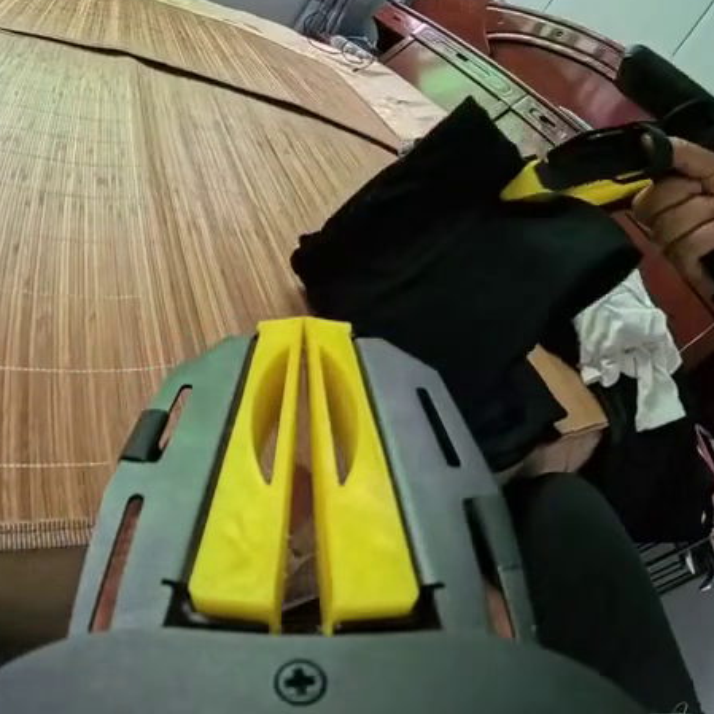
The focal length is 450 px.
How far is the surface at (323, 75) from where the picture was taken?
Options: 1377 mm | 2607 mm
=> 1377 mm
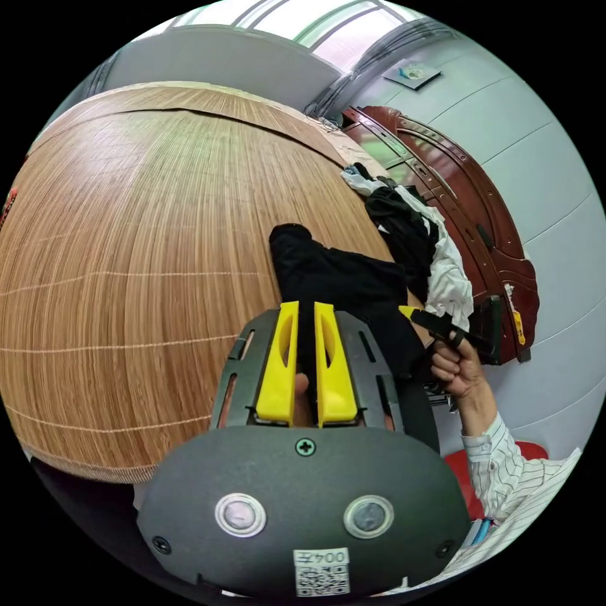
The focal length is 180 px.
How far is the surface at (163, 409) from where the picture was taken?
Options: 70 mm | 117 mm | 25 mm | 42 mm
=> 117 mm
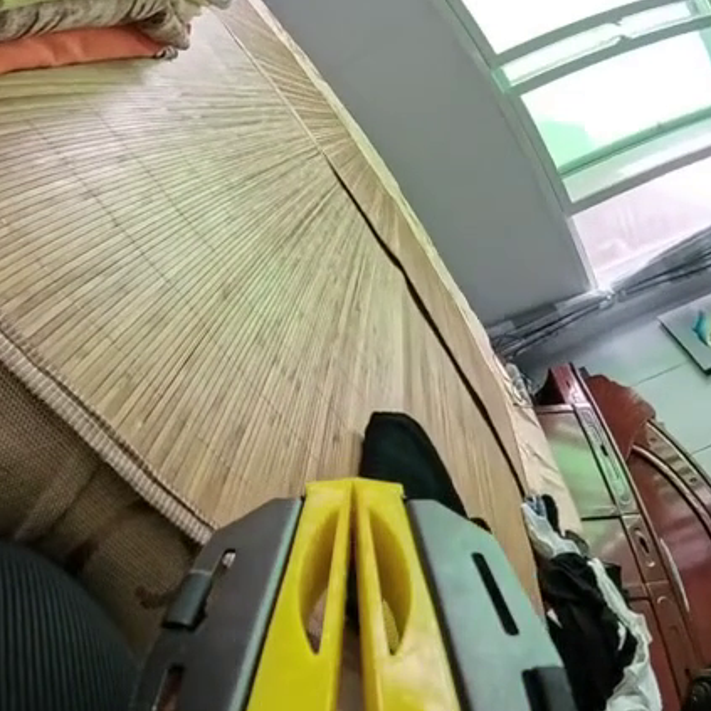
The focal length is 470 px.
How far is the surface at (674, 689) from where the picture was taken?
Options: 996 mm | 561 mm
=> 996 mm
